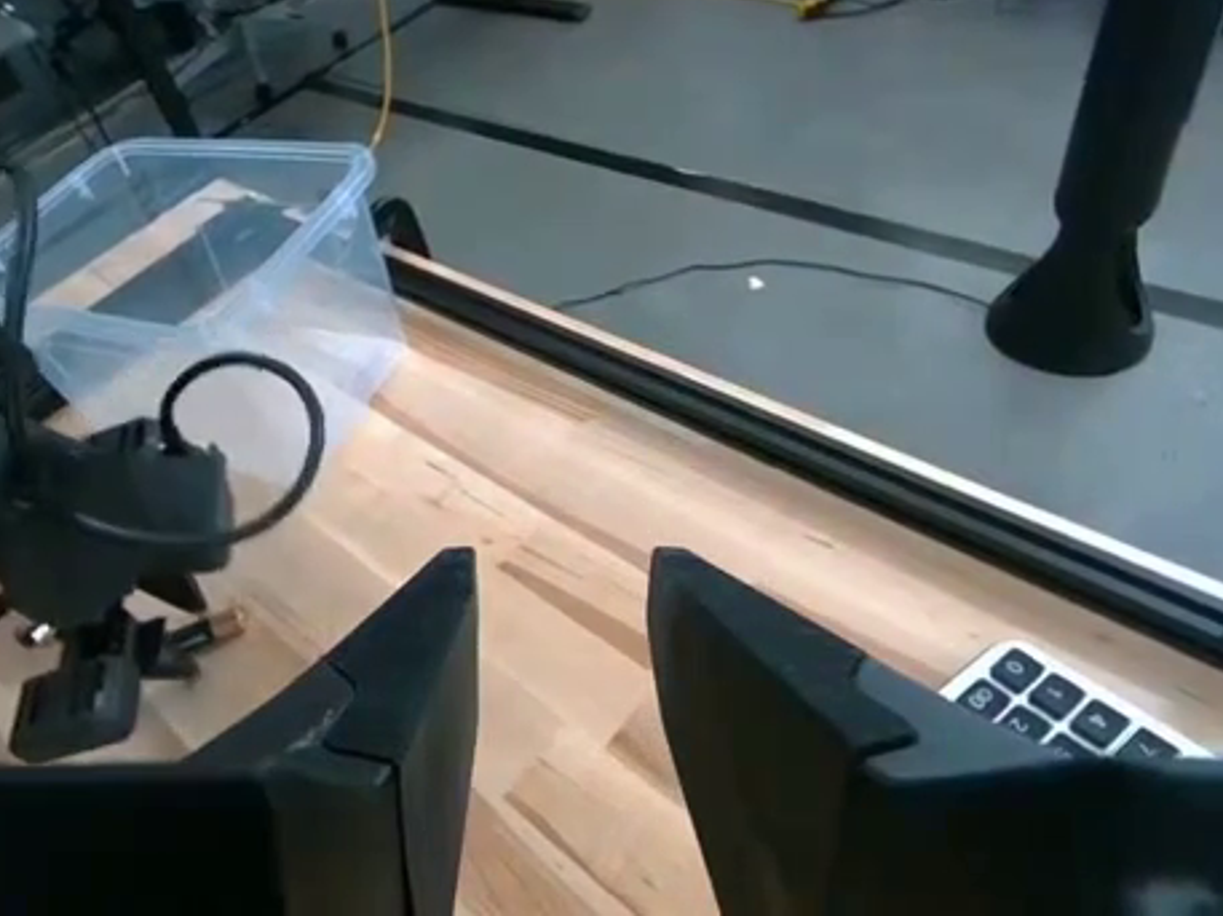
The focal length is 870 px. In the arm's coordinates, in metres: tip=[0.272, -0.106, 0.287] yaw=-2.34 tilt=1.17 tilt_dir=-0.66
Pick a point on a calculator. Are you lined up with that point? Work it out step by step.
Calculator: pixel (1020, 687)
Spot straight below the gripper: below the image
Gap right in the image ≈ 0.144 m
Gap up in the image ≈ 0.121 m
Image right, in the arm's axes = (cos(yaw), sin(yaw)) = (cos(-2.34), sin(-2.34)) = (-0.696, -0.718)
Image up, in the arm's axes = (-sin(yaw), cos(yaw)) = (0.718, -0.696)
Move = gap right · image right + gap up · image up = 0.144 · (-0.696, -0.718) + 0.121 · (0.718, -0.696) = (-0.013, -0.188) m
Target = tip + move = (0.272, -0.106) + (-0.013, -0.188) = (0.259, -0.294) m
Distance to move = √((-0.013)² + (-0.188)²) = 0.188 m
Lined up (within 0.02 m)? 0.188 ≥ 0.02, so no
